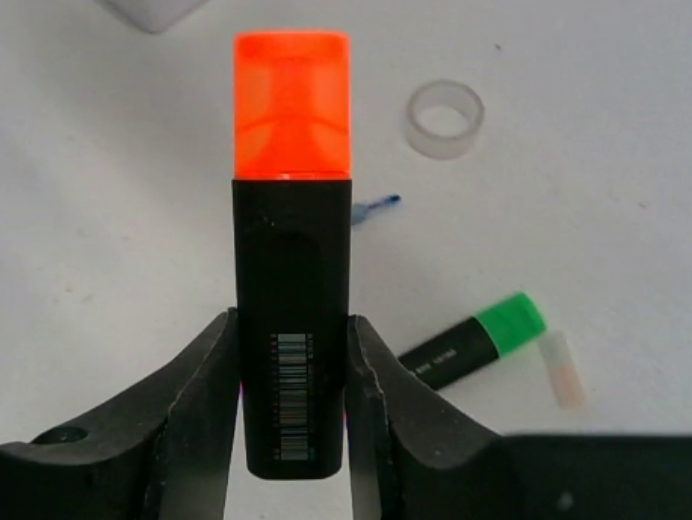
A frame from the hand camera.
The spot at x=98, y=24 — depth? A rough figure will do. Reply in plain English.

The z-distance from the camera to the spot at x=98, y=24 is 450 millimeters.

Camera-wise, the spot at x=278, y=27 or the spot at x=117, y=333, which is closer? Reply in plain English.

Between the spot at x=278, y=27 and the spot at x=117, y=333, the one more in the foreground is the spot at x=117, y=333.

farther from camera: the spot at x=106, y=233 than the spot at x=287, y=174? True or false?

True.

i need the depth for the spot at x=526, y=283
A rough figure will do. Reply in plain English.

The spot at x=526, y=283 is at a depth of 349 millimeters.

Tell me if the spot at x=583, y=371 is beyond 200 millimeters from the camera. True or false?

True.

